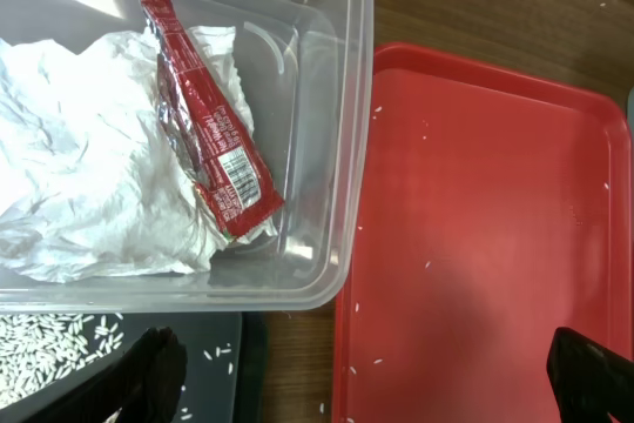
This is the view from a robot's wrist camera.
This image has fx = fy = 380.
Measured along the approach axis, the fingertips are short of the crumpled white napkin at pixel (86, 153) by 9 centimetres.
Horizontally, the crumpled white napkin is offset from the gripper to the left.
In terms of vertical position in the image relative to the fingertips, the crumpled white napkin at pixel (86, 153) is further up.
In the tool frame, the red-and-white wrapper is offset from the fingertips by 8 centimetres left, 2 centimetres up and 12 centimetres forward.
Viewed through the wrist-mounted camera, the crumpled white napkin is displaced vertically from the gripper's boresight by 2 centimetres up.
